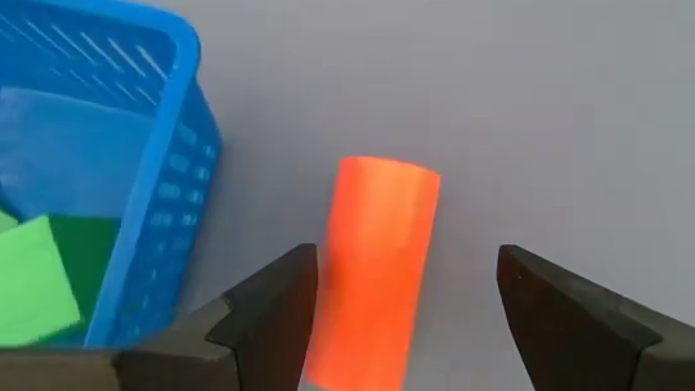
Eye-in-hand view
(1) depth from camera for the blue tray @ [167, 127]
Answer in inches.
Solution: It's about 3.3 inches away.
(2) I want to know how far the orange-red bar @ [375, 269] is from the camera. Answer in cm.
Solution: It's roughly 10.6 centimetres from the lens.
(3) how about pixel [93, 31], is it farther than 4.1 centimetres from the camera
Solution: Yes
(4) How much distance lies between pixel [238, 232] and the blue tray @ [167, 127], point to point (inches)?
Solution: Somewhere around 2.4 inches.
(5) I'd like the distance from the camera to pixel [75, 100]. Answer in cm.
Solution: 14.4 centimetres, roughly.
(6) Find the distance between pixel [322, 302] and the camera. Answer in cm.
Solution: I'd say 11.0 centimetres.
